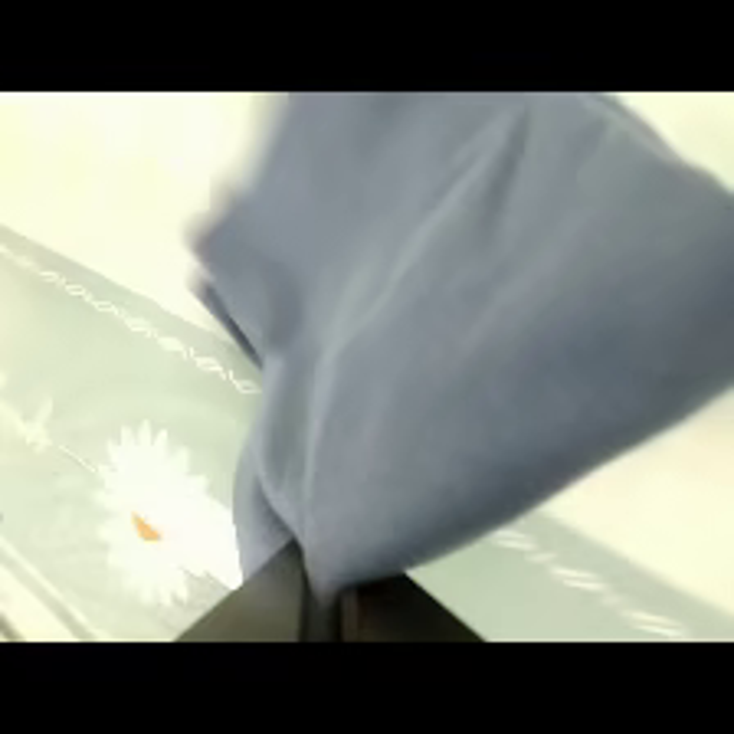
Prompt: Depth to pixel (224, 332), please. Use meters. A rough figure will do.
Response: about 0.45 m

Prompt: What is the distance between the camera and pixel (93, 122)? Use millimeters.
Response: about 501 mm

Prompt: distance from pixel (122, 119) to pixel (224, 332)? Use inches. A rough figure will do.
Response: about 6 in

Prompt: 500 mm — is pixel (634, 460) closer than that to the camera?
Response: yes

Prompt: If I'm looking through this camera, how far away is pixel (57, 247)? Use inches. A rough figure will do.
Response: about 22 in

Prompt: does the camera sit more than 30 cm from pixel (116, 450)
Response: yes

